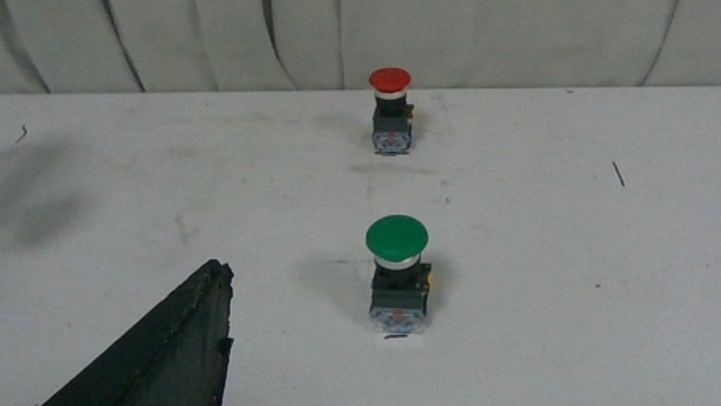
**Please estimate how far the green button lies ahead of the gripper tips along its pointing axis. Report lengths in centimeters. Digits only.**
22.3

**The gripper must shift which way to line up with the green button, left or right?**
left

